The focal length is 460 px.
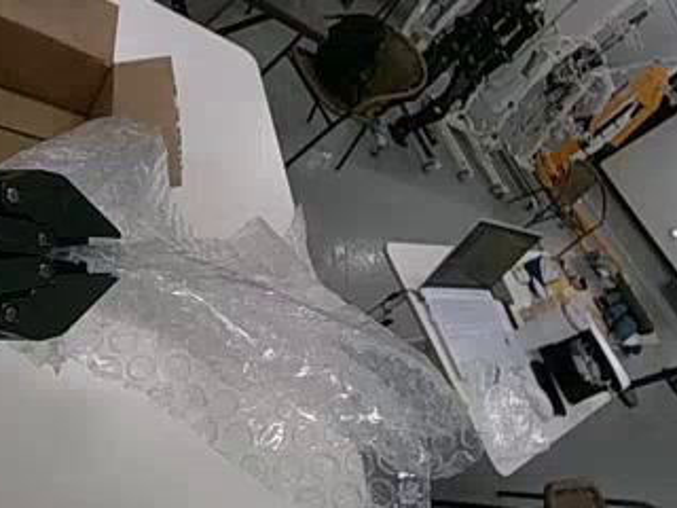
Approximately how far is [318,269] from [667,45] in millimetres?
6707

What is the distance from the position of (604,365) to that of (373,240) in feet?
4.75

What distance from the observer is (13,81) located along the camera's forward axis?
0.56m

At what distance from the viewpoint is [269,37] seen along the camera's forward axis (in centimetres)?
310.7

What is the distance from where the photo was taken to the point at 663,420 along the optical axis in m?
4.40

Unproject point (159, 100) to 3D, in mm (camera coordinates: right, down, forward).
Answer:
(-213, -183, 531)

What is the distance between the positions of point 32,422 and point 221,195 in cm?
42.3

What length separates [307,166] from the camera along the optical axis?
2587 millimetres

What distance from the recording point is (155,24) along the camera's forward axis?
2.778 ft

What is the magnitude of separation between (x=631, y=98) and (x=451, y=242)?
3.79 m

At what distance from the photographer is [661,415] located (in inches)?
173.91

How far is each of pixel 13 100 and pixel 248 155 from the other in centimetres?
37.1

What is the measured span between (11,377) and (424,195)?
3162 mm

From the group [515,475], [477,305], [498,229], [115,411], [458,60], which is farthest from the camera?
[458,60]

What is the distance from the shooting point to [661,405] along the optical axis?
4.57 metres

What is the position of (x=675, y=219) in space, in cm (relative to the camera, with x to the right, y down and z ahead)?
(613.6, -63.9, 878.7)

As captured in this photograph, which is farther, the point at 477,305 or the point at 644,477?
the point at 644,477

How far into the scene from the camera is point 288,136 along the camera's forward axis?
261.8 centimetres

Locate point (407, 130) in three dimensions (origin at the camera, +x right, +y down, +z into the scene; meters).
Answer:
(0.503, -0.921, 3.456)

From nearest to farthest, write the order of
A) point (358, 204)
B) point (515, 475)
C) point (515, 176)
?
point (515, 475)
point (358, 204)
point (515, 176)

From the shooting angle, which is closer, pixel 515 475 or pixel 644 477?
pixel 515 475

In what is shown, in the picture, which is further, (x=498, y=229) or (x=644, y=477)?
(x=644, y=477)

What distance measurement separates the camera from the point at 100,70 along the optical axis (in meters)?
0.57
